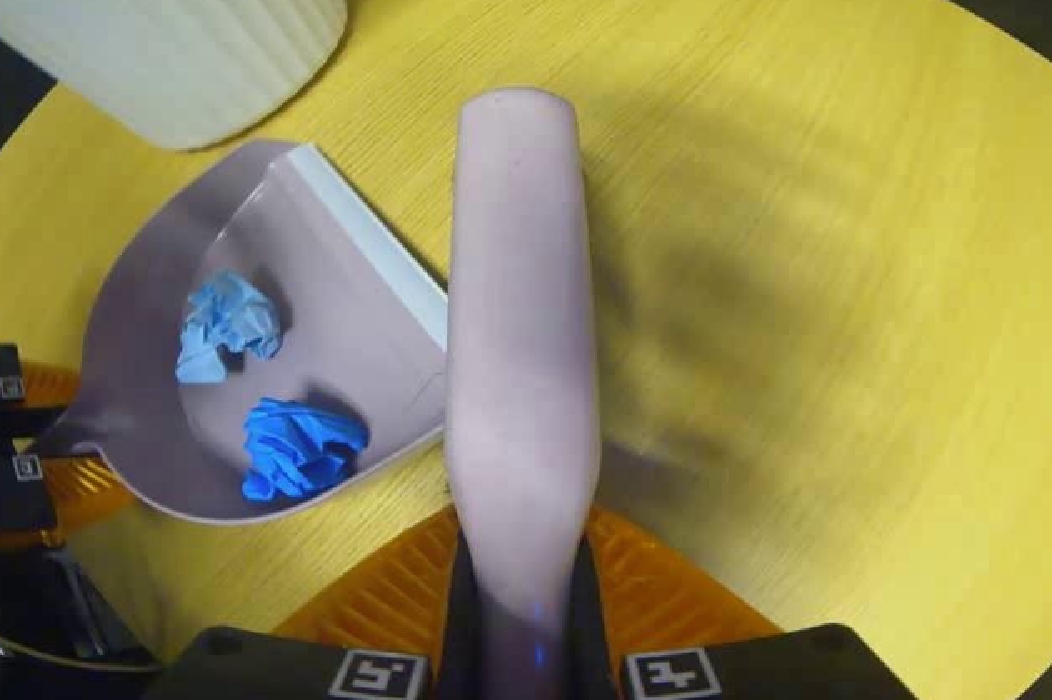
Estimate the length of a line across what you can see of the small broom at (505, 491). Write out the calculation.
Real size: about 3.1 cm
Edge pixels: (452, 491), (594, 491)
Size in the image = 594 - 452 = 142 px
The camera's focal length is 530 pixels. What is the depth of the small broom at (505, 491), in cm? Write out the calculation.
Depth = focal length * real size / size in the image = 530 * 3.1 / 142 = 11.6 cm
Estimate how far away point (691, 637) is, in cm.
7.9
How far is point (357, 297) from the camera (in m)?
0.236
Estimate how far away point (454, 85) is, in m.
0.262
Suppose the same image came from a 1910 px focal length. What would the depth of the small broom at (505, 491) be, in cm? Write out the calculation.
Depth = focal length * real size / size in the image = 1910 * 3.1 / 142 = 41.7 cm
